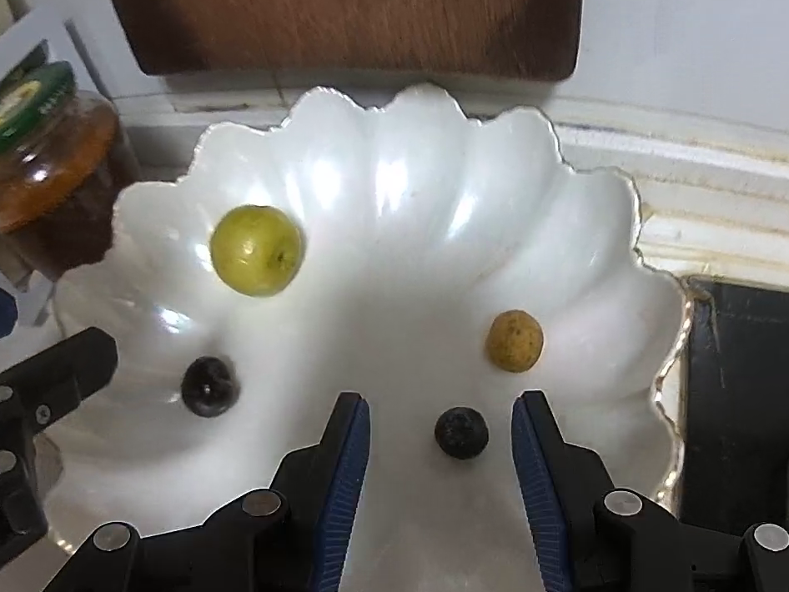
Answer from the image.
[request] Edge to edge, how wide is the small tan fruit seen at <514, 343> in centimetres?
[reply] Around 2.5 cm.
